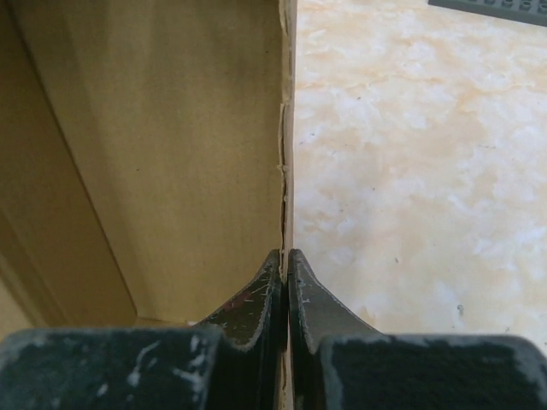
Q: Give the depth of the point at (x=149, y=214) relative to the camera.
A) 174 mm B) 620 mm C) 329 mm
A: A
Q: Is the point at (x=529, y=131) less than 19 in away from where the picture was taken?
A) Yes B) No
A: A
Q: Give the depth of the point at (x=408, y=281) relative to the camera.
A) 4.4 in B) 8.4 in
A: B
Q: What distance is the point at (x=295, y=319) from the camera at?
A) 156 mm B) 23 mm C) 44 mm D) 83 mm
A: D
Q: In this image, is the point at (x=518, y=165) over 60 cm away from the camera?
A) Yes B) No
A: B
